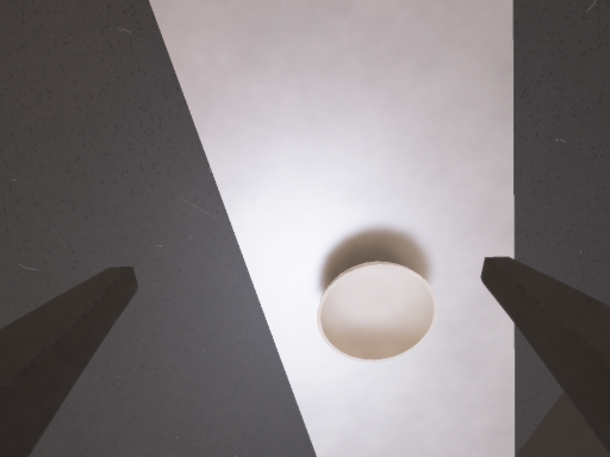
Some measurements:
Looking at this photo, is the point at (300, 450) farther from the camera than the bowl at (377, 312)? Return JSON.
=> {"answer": true}
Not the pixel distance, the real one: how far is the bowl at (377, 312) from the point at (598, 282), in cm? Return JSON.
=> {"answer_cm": 18.8}
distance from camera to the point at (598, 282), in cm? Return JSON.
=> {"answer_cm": 29.3}
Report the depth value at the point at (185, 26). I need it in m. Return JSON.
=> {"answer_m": 0.212}
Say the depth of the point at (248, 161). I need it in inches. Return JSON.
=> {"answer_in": 9.7}
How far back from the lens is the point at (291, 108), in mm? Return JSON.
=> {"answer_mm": 232}
